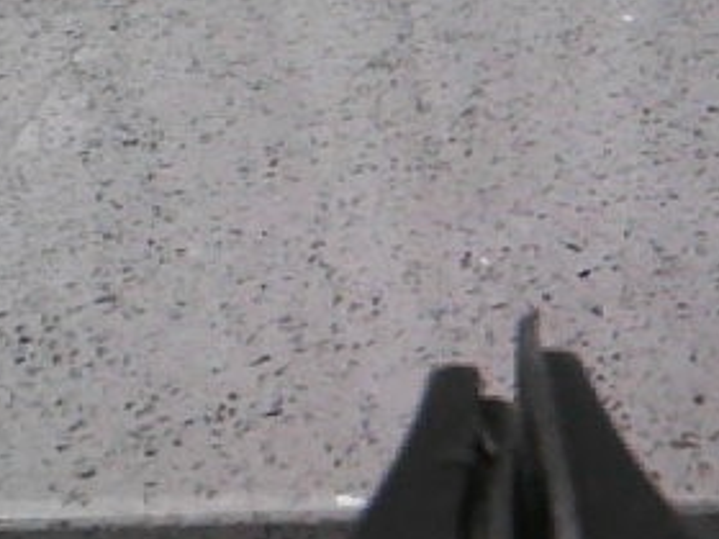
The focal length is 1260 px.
- range to the surface at [484, 506] (inches): 3.7
- depth to the surface at [21, 263] (inches): 10.7
- depth to the surface at [21, 101] (inches): 13.0
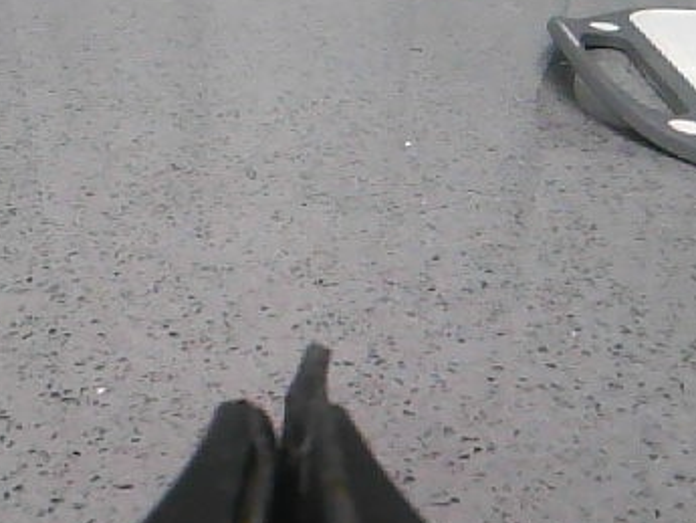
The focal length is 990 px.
- range to the surface at [120, 352] (inches): 10.1
- depth to the surface at [105, 322] (inches): 10.6
- depth to the surface at [678, 346] (inches): 10.9
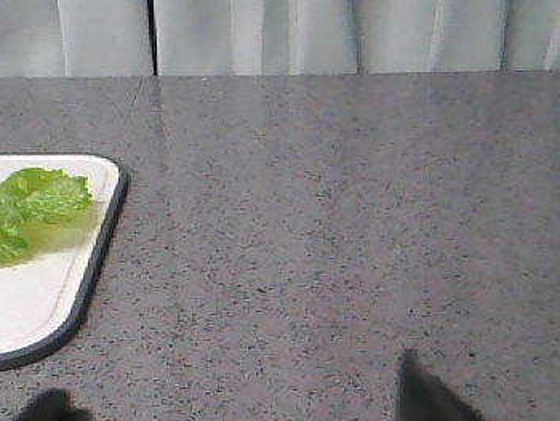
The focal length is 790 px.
- range to the surface at [476, 300] (inches): 18.8
- depth to the surface at [205, 148] (inches): 25.6
- depth to the surface at [340, 165] (inches): 24.5
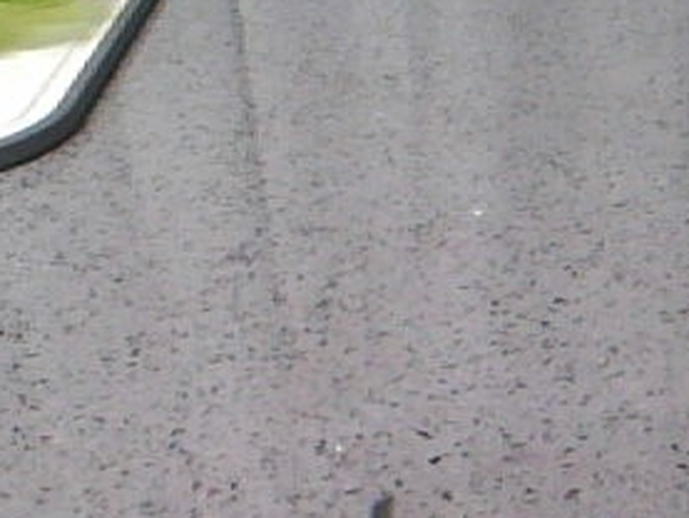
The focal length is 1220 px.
- range to the surface at [396, 509] (inches): 9.1
- depth to the surface at [633, 320] (inches): 11.1
- depth to the surface at [682, 474] (inches): 9.2
